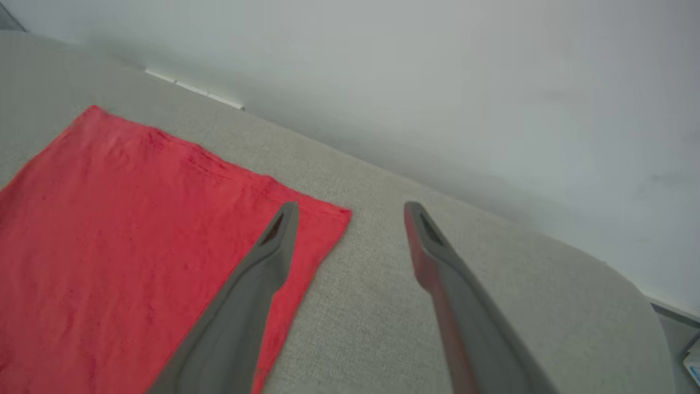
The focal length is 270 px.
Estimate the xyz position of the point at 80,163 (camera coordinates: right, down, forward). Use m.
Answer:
(-0.290, -0.032, 0.275)

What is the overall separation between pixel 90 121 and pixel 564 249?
0.592 meters

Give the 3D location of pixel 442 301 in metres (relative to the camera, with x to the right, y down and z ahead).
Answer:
(0.025, 0.029, 0.072)

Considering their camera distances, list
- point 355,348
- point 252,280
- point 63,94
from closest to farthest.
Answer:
point 252,280, point 355,348, point 63,94

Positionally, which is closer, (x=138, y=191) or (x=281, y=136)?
(x=138, y=191)

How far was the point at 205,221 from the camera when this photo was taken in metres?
0.259

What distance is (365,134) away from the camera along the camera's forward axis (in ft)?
1.601

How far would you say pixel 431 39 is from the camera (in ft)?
1.048

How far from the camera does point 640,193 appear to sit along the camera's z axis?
367 millimetres

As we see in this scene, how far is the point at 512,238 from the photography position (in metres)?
0.305

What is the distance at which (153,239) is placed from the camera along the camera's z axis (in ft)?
0.798

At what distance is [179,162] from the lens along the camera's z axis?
0.292m

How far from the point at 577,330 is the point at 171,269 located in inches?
15.47

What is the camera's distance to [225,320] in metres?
0.061

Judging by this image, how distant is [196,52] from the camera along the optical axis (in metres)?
0.486

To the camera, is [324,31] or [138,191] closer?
[138,191]

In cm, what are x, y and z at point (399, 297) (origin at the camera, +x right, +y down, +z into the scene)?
(4.7, 9.6, 24.6)

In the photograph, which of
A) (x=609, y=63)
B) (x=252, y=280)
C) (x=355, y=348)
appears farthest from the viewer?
(x=609, y=63)

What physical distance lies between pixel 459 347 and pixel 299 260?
0.207m

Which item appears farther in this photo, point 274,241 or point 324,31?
point 324,31

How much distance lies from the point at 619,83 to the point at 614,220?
0.264 m

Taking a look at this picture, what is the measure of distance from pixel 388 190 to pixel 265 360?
205 mm

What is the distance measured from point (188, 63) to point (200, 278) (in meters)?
0.477
